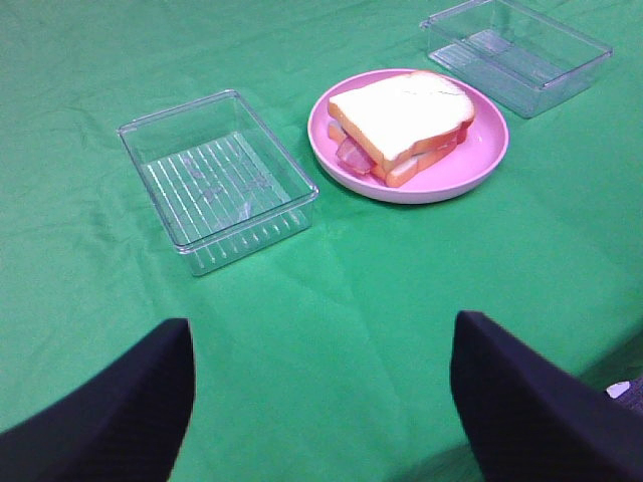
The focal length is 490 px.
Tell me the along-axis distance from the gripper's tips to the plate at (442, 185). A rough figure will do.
0.38 m
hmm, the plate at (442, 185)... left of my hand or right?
Right
